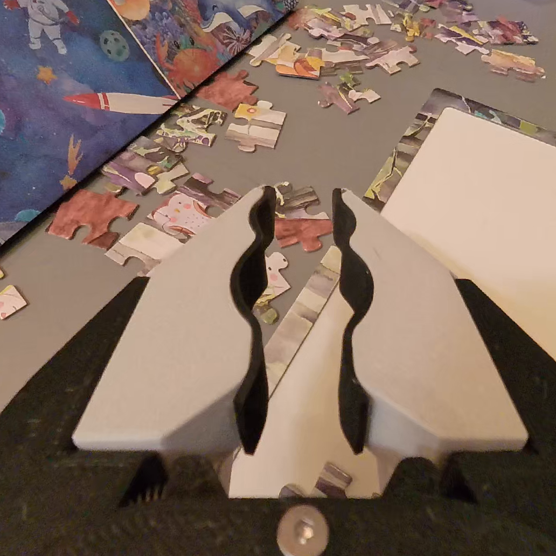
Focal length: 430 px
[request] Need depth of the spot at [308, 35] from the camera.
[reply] Somewhere near 12.6 inches.
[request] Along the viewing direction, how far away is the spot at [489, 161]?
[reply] About 10.1 inches from the camera.
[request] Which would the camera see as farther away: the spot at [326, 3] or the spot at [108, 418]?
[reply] The spot at [326, 3] is farther.
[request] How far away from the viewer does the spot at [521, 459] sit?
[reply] It's 2.5 inches away.
